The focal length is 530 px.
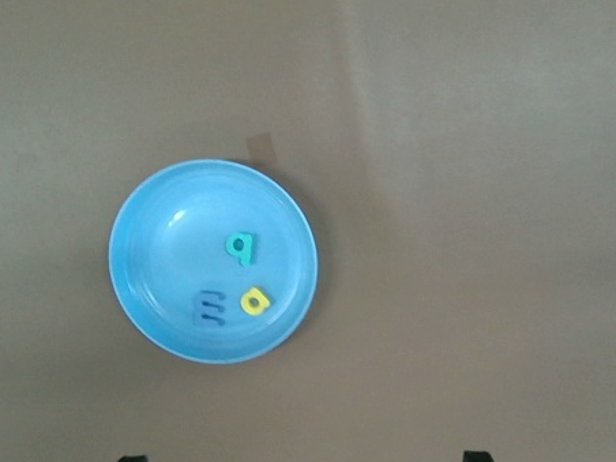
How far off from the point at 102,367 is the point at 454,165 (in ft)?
1.364

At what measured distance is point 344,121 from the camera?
0.510m

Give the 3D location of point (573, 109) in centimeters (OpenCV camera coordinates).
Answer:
(25.4, -11.6, 49.5)

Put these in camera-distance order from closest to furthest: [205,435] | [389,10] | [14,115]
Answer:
[389,10] → [14,115] → [205,435]

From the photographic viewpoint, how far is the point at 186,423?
56.3 centimetres

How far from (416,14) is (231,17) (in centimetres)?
17.1

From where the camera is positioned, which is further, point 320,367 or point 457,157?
point 320,367

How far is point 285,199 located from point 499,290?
23.4 centimetres

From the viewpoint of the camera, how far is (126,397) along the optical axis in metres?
0.563

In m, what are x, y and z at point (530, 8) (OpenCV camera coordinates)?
(0.206, -0.205, 0.486)

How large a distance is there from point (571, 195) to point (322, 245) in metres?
0.251

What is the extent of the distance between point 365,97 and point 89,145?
27.0 centimetres

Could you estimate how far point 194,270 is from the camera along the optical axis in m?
0.531

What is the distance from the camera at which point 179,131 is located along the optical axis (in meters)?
0.520

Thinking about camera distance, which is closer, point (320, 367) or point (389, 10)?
point (389, 10)

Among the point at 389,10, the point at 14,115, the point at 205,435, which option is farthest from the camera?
the point at 205,435

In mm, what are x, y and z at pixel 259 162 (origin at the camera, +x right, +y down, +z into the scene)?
(-46, -65, 520)

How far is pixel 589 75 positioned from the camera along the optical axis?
0.490m

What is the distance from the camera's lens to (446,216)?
516mm

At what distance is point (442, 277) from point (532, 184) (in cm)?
12.6

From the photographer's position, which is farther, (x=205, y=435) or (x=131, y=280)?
(x=205, y=435)

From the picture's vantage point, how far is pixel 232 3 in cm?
50.1

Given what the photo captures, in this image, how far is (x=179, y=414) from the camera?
0.562 meters
